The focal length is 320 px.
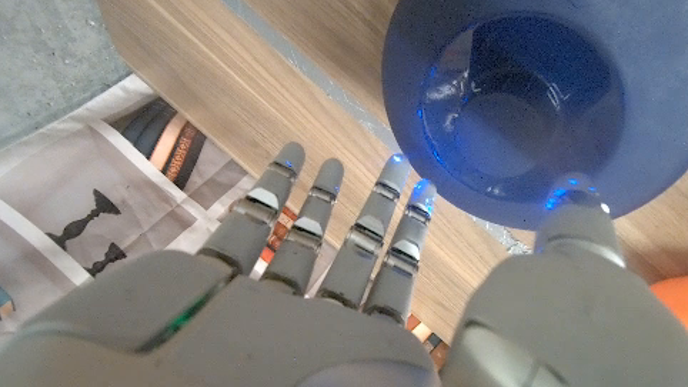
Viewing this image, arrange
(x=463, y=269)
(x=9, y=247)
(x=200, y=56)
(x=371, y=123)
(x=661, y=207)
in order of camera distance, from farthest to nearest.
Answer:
(x=9, y=247) → (x=200, y=56) → (x=463, y=269) → (x=371, y=123) → (x=661, y=207)

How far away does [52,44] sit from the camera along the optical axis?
46.0 cm

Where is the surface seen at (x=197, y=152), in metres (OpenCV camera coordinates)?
(-0.228, -0.058, 0.534)

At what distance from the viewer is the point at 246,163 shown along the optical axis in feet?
1.624

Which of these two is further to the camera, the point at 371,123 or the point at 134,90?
the point at 134,90

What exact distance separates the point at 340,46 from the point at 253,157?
0.819 ft

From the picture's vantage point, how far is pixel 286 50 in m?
0.301

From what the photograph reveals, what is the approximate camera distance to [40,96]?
0.486 metres

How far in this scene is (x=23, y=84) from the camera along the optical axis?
1.515 feet

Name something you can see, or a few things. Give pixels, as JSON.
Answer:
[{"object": "lid", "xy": [558, 82]}]

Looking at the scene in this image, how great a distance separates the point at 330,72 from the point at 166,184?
349 mm

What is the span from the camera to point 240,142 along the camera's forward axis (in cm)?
46.3

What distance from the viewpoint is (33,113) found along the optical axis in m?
0.491

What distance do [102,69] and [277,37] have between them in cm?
38.2

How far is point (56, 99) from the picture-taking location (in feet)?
1.651

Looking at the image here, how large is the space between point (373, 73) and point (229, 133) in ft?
0.914

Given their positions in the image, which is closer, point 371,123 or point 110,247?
point 371,123

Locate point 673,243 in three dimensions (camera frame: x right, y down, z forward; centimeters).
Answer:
(21.6, 3.0, 18.9)
